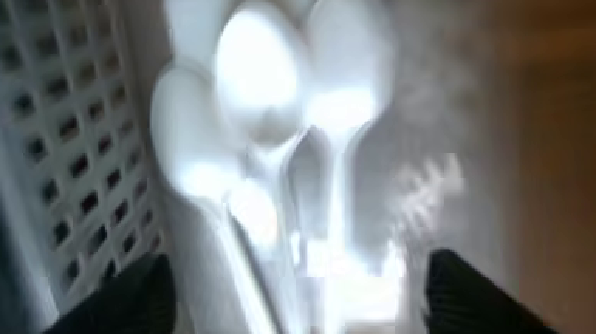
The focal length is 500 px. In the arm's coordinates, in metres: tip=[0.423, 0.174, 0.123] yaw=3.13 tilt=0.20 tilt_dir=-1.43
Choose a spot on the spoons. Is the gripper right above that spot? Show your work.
Spoons: pixel (280, 95)
Going straight down, the gripper lands at: (301, 127)
Error right in the picture ~ -0.009 m
Error up in the picture ~ 0.014 m
Picture right, in the arm's axes = (cos(yaw), sin(yaw)) = (cos(3.13), sin(3.13)) = (-1.000, 0.012)
Picture up, in the arm's axes = (-sin(yaw), cos(yaw)) = (-0.012, -1.000)
Move = error right * picture right + error up * picture up = -0.009 * (-1.000, 0.012) + 0.014 * (-0.012, -1.000) = (0.009, -0.014) m
Goal = tip + move = (0.423, 0.174) + (0.009, -0.014) = (0.432, 0.160) m
Distance to move = sqrt(0.009**2 + (-0.014)**2) = 0.017 m
Lined up (within 0.02 m)? 0.017 < 0.02, so yes
